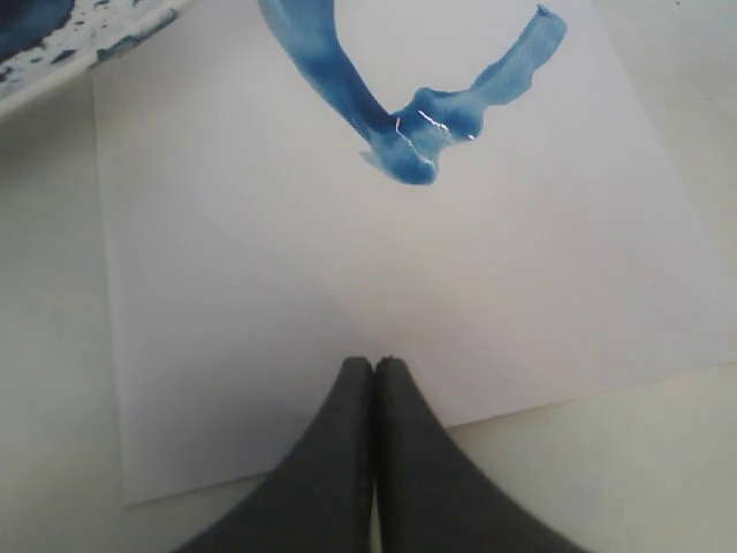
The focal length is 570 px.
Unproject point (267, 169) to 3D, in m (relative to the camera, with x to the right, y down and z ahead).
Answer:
(-0.026, -0.021, 0.147)

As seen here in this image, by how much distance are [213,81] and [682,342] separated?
0.162 m

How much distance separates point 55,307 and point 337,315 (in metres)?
0.059

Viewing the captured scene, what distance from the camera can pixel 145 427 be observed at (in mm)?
108

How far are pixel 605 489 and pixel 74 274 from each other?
13.5 centimetres

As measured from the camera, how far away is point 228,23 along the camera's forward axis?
16.5 cm

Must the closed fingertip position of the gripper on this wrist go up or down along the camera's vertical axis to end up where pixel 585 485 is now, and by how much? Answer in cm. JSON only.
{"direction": "down", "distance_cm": 2.7}

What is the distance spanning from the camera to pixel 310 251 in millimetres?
141

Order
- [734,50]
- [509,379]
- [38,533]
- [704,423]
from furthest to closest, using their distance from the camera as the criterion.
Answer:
[734,50], [704,423], [509,379], [38,533]

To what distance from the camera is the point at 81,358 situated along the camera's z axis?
0.109 metres

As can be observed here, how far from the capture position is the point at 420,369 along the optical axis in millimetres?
139

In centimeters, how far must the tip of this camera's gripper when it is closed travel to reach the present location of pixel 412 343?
2.5

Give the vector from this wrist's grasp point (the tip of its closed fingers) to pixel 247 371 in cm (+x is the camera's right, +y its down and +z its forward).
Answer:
(-2.7, -0.6, 0.1)

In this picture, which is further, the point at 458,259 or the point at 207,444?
the point at 458,259

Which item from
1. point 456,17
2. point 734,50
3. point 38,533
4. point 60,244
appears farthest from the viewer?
point 734,50

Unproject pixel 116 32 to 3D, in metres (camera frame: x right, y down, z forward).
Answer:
(-0.052, -0.046, 0.120)

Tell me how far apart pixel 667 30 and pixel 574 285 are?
0.571 feet

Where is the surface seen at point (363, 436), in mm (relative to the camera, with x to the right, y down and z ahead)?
(-1, 28, 87)

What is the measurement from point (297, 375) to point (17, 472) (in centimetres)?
5.3

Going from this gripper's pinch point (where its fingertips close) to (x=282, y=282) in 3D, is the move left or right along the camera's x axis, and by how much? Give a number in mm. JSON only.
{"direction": "left", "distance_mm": 22}

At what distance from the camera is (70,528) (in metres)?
0.097

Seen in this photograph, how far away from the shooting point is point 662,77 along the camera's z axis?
25.2 cm

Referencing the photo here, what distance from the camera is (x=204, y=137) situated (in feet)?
0.471

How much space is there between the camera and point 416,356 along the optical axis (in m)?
0.140

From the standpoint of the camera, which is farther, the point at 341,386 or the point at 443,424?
the point at 443,424

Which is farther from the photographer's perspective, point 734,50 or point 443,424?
point 734,50
